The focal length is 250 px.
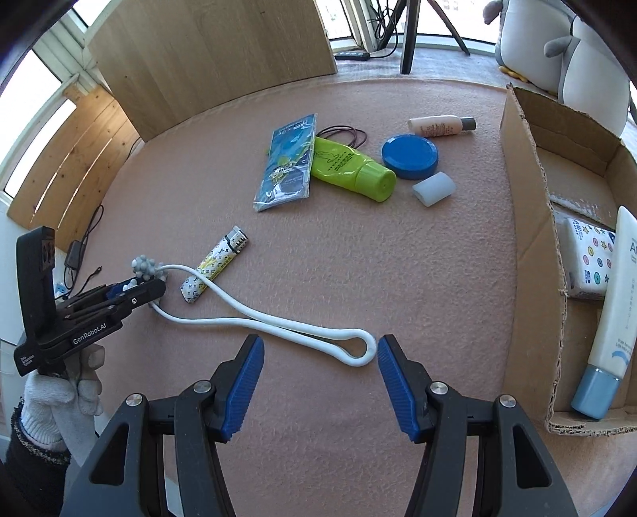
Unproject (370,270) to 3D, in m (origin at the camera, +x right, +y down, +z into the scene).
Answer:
(0.035, -0.004, 0.168)

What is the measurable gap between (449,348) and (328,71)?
1.373 feet

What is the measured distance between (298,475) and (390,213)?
204 mm

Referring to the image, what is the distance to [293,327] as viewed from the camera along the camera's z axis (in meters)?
0.168

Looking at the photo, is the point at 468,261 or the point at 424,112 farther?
the point at 424,112

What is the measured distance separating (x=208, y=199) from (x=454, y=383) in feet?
0.967

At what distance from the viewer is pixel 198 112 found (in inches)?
15.67

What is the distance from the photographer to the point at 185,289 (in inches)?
7.97

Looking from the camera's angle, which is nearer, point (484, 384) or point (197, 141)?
point (484, 384)

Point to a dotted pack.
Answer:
[589,259]

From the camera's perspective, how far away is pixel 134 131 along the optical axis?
49.1 centimetres

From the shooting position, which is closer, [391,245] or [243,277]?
[391,245]

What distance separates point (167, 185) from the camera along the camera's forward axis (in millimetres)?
313

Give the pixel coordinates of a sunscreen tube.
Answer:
(613, 318)

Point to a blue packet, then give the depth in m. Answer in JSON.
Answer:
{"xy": [289, 163], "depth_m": 0.208}

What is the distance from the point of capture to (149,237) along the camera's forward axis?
276 mm

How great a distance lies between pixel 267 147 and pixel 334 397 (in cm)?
26.6

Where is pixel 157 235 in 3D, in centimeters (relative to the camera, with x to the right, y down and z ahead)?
(-21.3, -5.3, 27.0)

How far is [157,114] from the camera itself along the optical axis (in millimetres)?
401

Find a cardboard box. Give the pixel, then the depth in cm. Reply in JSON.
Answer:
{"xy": [529, 239], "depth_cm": 11.0}

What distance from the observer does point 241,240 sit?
20.3 centimetres
